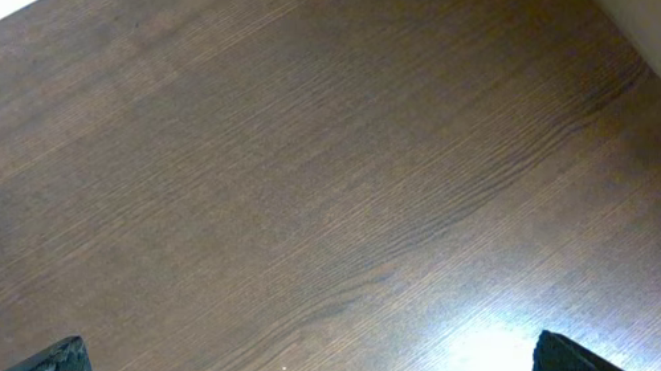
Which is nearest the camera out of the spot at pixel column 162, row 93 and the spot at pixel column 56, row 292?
the spot at pixel column 56, row 292
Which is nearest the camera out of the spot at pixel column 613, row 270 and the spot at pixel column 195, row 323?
the spot at pixel column 195, row 323
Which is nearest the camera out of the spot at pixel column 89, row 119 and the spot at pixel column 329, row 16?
the spot at pixel column 89, row 119
